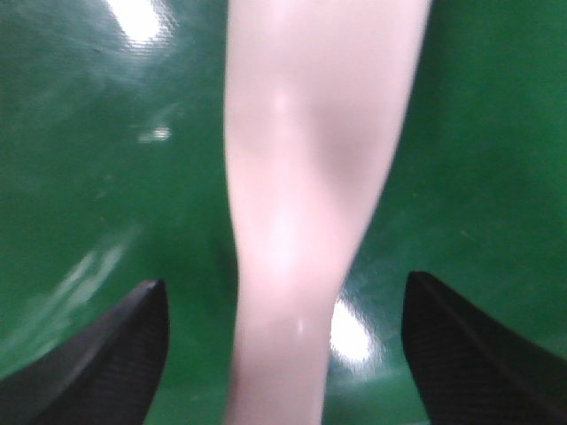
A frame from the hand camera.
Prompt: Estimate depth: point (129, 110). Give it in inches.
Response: 5.8 inches

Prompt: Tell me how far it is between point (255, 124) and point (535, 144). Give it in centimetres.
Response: 11.2 centimetres

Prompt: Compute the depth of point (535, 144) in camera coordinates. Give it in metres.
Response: 0.159 metres

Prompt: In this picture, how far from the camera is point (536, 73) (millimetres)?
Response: 149 millimetres

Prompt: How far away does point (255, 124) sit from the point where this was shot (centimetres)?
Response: 10.4 centimetres

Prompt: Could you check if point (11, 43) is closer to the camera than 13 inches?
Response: yes

